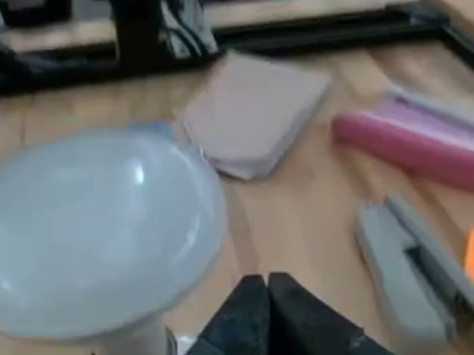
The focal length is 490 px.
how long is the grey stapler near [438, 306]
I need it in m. Estimated 0.100 metres.
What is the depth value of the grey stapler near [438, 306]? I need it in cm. It's 29.3 centimetres away.
